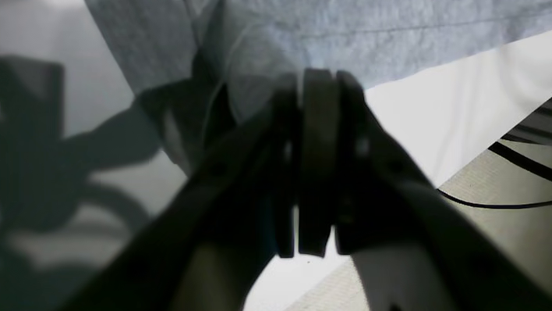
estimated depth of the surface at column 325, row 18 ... 0.21 metres.
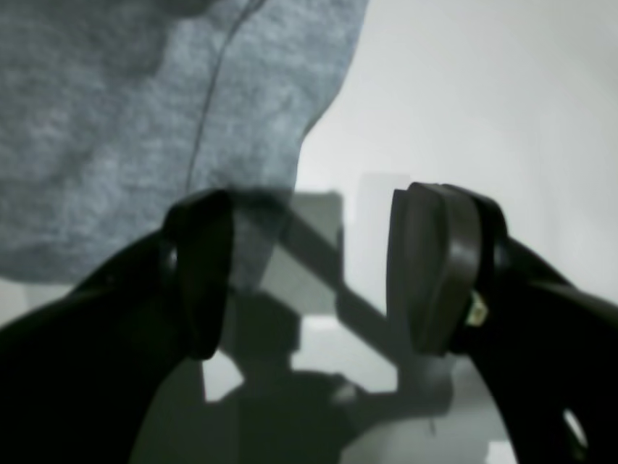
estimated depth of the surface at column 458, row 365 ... 0.12 metres.
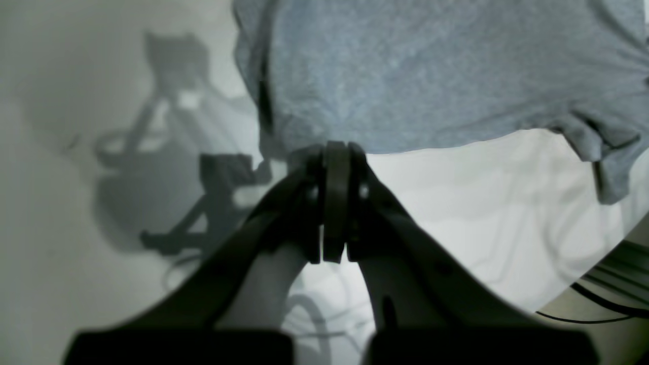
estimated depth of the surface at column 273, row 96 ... 0.23 metres.
